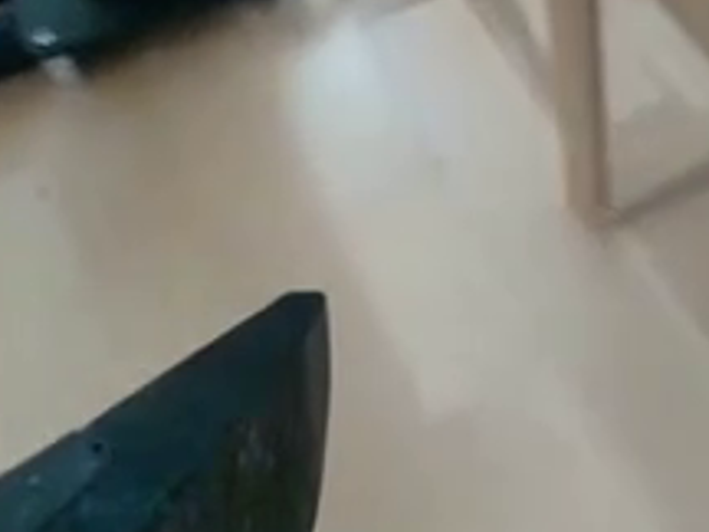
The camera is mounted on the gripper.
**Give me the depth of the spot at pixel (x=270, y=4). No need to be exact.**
49 centimeters

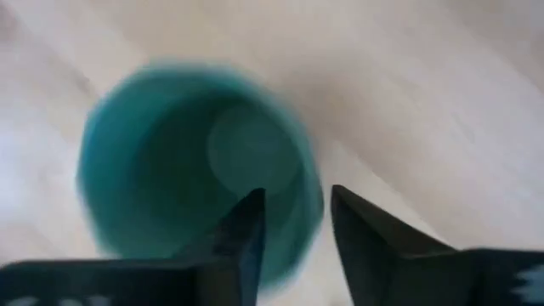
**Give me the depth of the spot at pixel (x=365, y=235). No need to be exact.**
7 centimeters

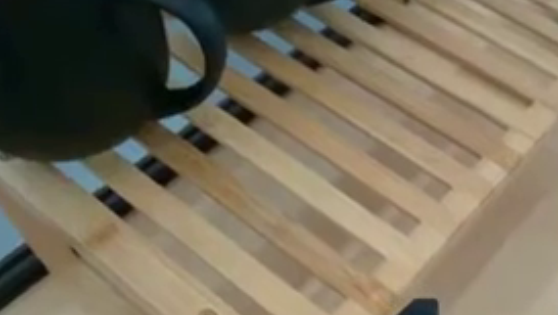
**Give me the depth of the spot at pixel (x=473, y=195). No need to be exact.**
32 centimeters

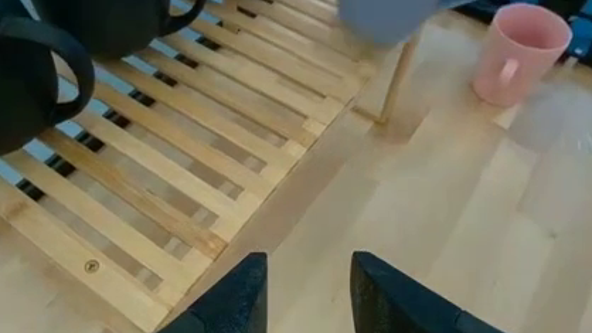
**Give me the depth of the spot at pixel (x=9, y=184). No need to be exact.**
29 centimeters

